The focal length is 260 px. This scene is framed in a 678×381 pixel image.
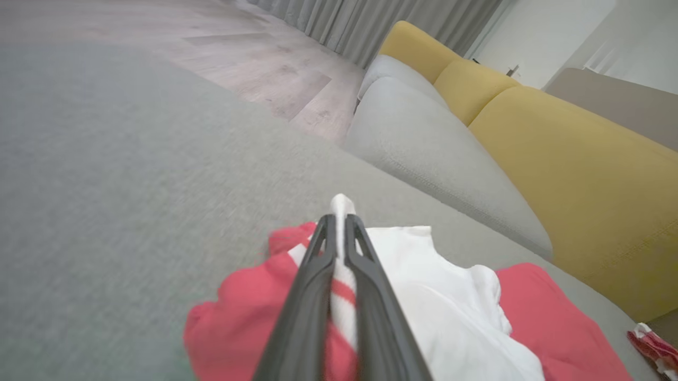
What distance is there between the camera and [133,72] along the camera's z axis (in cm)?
25.4

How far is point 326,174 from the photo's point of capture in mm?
269

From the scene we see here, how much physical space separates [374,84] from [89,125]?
1273 millimetres

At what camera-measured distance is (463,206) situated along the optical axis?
0.555m

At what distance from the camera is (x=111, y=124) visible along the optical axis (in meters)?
0.186

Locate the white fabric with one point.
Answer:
[342, 264]

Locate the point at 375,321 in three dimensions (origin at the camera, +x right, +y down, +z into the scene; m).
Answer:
(0.009, 0.029, 0.062)

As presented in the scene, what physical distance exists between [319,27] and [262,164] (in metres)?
3.536

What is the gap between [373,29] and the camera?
118.52 inches

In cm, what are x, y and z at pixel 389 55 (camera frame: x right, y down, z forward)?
(47.3, -136.5, 238.8)

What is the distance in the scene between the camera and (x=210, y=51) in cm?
134.9

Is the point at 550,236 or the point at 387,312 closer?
the point at 387,312

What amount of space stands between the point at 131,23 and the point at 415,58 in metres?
2.101

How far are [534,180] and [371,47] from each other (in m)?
2.917

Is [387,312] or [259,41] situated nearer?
[387,312]

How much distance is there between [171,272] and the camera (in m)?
0.131

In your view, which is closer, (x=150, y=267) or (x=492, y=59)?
(x=150, y=267)

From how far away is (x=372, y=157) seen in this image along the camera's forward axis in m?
0.567
